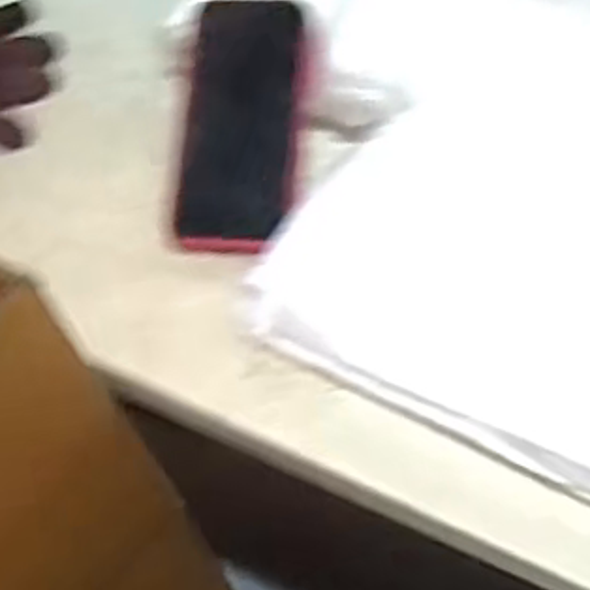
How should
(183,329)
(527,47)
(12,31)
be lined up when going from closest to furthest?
(183,329) → (527,47) → (12,31)

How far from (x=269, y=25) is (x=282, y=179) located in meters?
0.107

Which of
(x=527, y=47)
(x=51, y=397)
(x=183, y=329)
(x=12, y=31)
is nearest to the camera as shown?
(x=51, y=397)

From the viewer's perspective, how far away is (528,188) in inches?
24.91

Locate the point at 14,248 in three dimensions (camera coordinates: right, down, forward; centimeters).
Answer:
(-17.2, -2.8, 65.5)

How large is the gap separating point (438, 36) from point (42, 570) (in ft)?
1.345

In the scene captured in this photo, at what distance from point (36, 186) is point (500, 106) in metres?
0.302

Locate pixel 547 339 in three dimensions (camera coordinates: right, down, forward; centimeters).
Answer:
(14.3, 2.5, 59.0)

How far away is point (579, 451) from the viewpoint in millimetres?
546

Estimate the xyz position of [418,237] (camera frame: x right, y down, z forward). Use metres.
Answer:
(0.073, -0.034, 0.626)

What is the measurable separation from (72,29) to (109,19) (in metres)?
0.028

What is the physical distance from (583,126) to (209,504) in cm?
49.7

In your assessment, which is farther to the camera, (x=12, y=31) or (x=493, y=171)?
(x=12, y=31)

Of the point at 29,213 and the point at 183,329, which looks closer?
the point at 183,329

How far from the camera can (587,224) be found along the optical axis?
0.616 meters

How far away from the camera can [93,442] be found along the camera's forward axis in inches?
23.54

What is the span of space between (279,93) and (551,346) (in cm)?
23.5

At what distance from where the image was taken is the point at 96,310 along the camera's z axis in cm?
62.3

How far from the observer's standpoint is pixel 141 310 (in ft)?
2.035

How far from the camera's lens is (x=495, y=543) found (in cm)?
53.3

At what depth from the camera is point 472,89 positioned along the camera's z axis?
0.662m

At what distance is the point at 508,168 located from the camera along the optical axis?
25.24 inches
